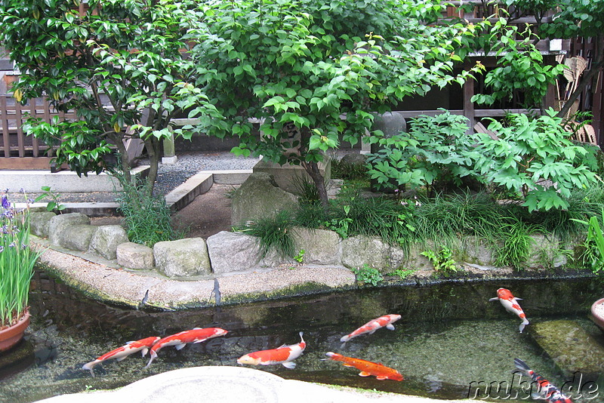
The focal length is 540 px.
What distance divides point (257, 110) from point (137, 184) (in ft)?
10.3

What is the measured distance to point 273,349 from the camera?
13.6ft

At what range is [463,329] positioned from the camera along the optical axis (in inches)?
179

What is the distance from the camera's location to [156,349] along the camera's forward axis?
13.3ft

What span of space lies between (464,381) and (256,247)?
257 centimetres

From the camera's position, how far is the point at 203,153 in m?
11.7

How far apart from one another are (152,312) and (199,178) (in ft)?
13.8

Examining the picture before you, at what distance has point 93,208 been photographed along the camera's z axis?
7270mm

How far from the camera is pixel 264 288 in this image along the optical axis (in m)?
5.12

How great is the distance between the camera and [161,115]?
602cm

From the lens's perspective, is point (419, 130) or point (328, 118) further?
point (419, 130)

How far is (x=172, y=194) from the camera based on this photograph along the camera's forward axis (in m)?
7.73

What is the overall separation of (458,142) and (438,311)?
79.3 inches

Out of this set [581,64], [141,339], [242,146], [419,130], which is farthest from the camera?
[581,64]

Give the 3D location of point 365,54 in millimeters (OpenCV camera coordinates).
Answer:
(615, -1433, 5234)

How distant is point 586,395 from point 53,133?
5.43 m

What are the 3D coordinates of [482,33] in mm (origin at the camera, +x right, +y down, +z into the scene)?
(2638, -2461, 7859)

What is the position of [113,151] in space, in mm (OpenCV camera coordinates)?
(-3201, -853, 9117)

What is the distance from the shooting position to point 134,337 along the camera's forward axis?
14.6ft

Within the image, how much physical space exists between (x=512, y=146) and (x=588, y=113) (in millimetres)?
2566

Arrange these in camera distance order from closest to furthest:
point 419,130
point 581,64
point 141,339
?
point 141,339 → point 419,130 → point 581,64

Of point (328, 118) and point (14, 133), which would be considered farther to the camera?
point (14, 133)

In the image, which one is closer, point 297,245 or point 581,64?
point 297,245
